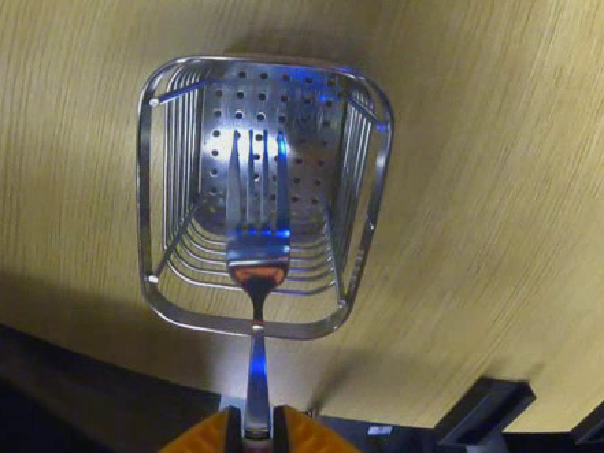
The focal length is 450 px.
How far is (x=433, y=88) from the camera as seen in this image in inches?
8.01

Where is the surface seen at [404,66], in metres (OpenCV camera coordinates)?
(0.051, -0.088, 0.199)

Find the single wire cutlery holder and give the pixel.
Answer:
(302, 106)

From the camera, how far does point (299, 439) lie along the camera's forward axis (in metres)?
0.113

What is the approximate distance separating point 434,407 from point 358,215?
188 millimetres

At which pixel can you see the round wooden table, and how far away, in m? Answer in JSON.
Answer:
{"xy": [575, 127], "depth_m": 0.208}

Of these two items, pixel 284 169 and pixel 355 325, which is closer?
pixel 284 169

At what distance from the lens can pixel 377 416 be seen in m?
0.303

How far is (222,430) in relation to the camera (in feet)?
0.385

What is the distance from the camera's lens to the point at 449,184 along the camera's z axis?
0.737 ft

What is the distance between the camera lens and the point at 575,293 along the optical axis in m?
0.254

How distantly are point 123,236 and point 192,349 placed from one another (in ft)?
0.328

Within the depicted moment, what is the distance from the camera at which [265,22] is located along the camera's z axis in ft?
0.630

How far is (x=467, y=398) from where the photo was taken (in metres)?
0.289

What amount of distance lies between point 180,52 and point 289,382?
0.242 m

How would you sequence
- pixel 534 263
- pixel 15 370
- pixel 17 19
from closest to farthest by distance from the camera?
1. pixel 17 19
2. pixel 534 263
3. pixel 15 370

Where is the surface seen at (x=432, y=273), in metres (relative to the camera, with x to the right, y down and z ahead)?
(0.074, 0.030, 0.248)

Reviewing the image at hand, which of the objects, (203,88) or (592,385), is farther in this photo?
(592,385)

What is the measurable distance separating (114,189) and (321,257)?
0.398ft
